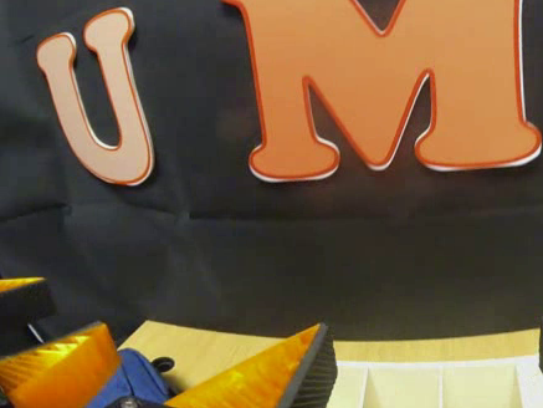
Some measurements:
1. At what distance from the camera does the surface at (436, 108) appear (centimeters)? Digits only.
40.2
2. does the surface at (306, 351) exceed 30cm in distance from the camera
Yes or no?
no
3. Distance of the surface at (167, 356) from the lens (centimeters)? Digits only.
74.4
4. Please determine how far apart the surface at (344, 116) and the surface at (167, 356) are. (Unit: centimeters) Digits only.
63.6
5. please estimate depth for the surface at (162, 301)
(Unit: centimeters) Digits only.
77.0
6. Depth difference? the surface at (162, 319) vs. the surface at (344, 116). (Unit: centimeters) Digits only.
35.0
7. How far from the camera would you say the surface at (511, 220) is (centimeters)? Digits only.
44.9
